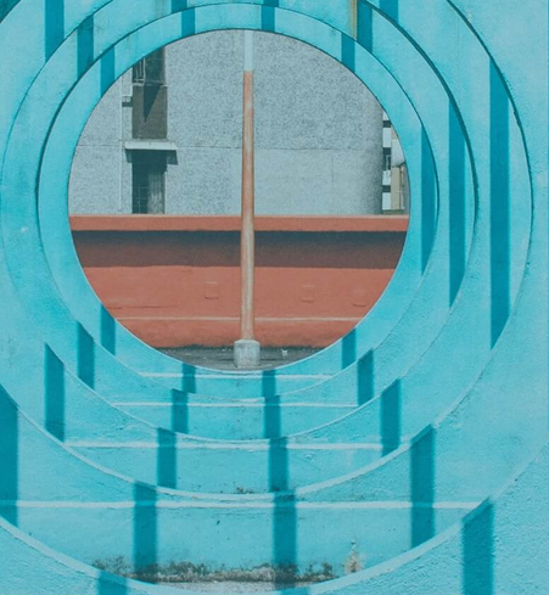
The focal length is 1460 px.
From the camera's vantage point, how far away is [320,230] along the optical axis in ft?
86.5

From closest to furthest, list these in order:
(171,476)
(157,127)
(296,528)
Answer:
(296,528) < (171,476) < (157,127)

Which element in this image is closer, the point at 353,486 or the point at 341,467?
the point at 353,486

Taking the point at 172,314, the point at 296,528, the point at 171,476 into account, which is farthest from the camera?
the point at 172,314

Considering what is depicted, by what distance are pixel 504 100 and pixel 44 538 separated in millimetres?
4109

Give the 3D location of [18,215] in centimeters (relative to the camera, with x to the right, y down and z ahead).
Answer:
(-190, -61, 1100)

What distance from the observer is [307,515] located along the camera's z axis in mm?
8790

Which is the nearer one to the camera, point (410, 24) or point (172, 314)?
point (410, 24)

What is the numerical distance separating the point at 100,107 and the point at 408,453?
98.7ft

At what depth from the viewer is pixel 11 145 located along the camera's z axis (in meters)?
10.9

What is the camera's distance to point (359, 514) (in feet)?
29.0

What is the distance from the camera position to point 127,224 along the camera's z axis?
85.9 feet

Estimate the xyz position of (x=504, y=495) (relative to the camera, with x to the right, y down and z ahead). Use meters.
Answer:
(1.08, 0.93, 6.91)

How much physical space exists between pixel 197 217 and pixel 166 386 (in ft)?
42.8

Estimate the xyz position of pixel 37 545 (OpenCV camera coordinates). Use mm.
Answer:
(-1120, 1170, 7098)

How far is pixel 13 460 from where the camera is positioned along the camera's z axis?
8.91 meters

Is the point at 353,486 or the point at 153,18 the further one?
the point at 153,18

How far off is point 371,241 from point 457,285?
1447 centimetres

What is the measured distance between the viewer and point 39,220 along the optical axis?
1187 cm

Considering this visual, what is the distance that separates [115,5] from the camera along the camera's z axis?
11.2 m

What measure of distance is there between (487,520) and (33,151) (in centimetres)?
529

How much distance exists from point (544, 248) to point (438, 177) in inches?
165

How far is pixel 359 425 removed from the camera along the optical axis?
10885 millimetres
